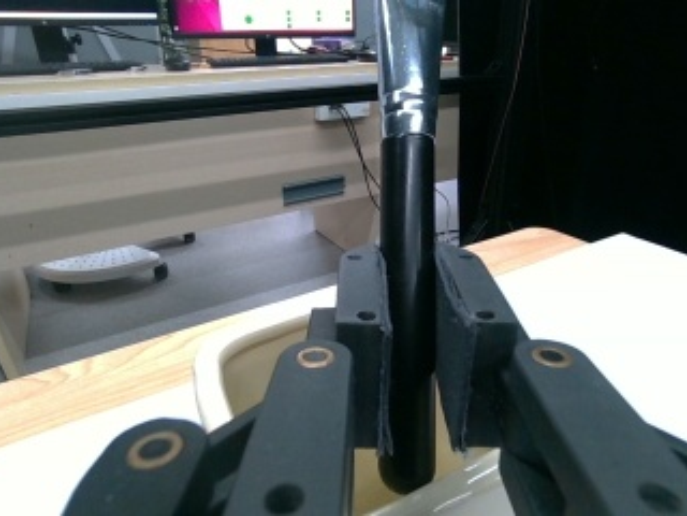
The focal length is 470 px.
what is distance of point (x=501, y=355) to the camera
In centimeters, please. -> 7.6
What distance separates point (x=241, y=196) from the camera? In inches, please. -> 52.8
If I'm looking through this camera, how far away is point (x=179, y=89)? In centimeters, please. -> 110.2
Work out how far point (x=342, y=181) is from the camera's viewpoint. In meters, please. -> 1.473
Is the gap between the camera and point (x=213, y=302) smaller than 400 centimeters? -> Yes.
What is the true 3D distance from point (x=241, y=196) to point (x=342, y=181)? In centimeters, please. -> 32.3
